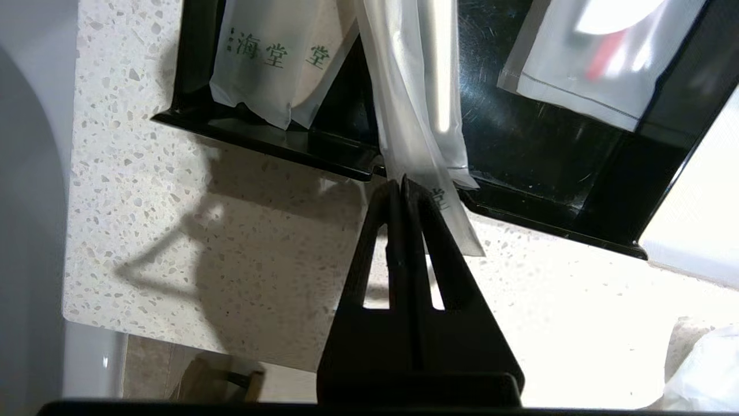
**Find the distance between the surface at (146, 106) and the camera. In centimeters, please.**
18.5

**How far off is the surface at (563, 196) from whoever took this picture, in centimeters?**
19.5

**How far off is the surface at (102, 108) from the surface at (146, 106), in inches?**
0.9

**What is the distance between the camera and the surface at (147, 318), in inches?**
8.8

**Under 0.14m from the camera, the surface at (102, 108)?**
no

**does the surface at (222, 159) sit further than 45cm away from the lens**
no

